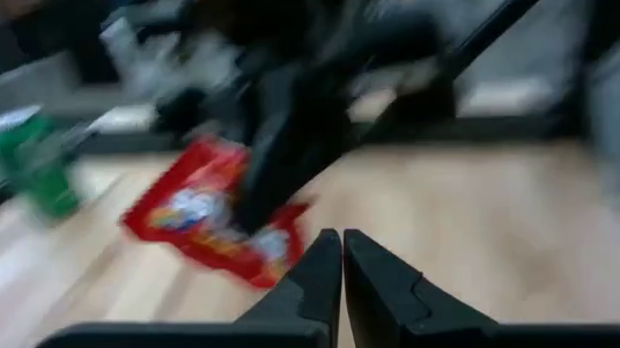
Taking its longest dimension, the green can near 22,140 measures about 12.8 cm.
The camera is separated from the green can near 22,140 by 39.2 cm.
